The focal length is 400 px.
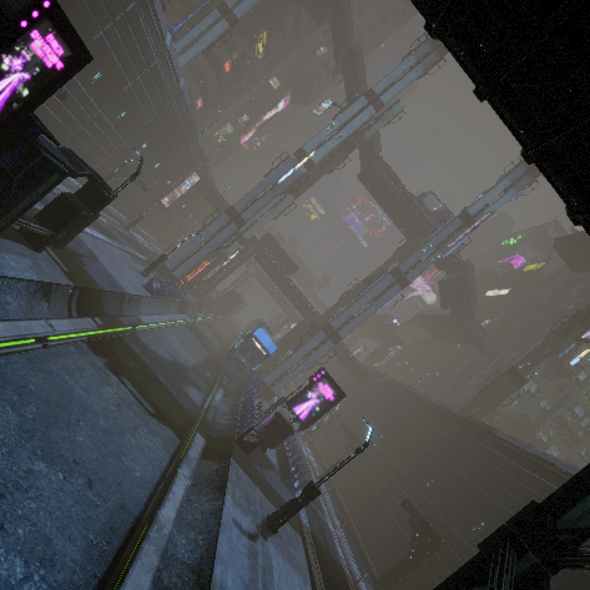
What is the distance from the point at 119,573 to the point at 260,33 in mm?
67862

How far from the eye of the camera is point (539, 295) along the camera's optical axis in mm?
71870

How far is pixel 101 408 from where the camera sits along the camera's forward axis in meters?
12.8

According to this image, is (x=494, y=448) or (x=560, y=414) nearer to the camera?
(x=494, y=448)

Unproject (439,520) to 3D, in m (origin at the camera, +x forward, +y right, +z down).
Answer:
(26.59, 9.79, 15.46)

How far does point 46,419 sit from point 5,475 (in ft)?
8.44

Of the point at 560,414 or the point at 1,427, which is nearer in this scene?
the point at 1,427

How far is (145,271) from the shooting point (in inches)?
1239

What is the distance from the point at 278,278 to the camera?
2331 inches

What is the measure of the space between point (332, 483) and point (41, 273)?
3391 cm

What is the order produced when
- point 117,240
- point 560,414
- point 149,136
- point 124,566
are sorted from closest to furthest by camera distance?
point 124,566, point 117,240, point 149,136, point 560,414

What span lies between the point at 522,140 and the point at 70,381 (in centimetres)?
1343

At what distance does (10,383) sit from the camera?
32.0 ft

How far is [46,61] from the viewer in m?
9.72

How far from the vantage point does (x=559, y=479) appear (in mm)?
24261

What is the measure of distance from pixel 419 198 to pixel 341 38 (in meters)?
22.9

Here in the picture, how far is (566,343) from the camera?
43.8 meters

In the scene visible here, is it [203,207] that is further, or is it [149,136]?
[203,207]

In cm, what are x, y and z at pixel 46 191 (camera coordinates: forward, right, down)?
(1209, -767, -314)

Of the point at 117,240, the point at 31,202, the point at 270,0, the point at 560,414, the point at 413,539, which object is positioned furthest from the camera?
the point at 270,0

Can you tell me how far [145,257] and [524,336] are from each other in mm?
57426

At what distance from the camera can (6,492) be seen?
719 cm

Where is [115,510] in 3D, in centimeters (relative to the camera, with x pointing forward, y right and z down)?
(956, -470, 565)
